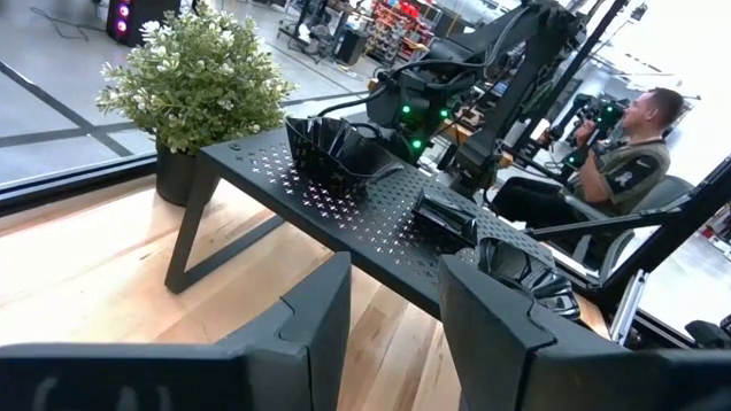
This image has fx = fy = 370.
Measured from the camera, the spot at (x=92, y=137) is 178cm away.
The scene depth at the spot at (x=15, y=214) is 34cm.
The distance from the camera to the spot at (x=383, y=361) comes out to 39cm.
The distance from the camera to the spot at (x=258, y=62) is 37cm.
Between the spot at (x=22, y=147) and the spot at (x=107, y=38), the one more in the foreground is the spot at (x=22, y=147).
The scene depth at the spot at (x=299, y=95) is 366cm.
